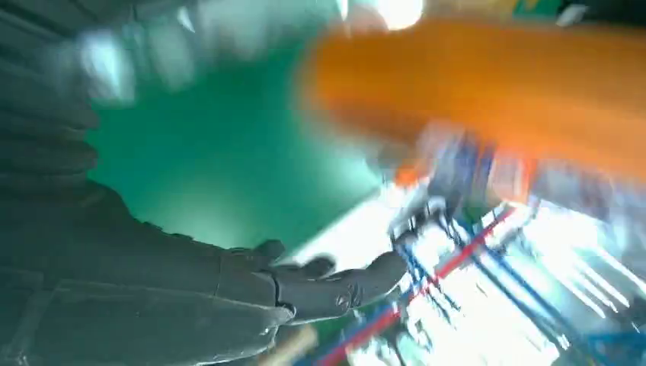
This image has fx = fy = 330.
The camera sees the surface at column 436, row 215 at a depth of 110 centimeters.
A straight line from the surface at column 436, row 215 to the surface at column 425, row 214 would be 4 centimeters long.
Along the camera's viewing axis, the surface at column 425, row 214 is 112 centimeters out.
